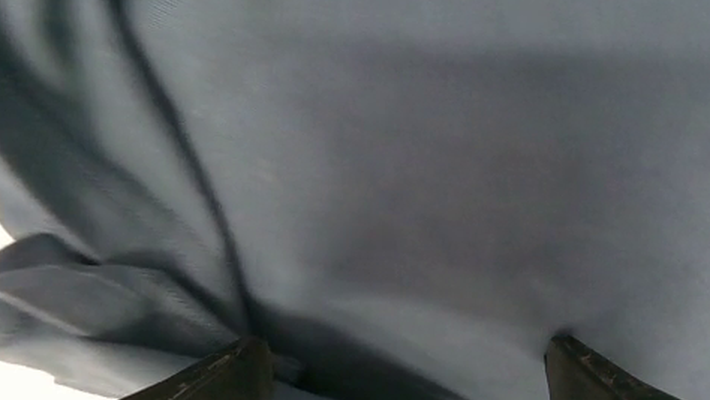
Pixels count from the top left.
Input: How far forward until the jaws are level with the cloth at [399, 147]? Measure in mm.
Output: approximately 17 millimeters
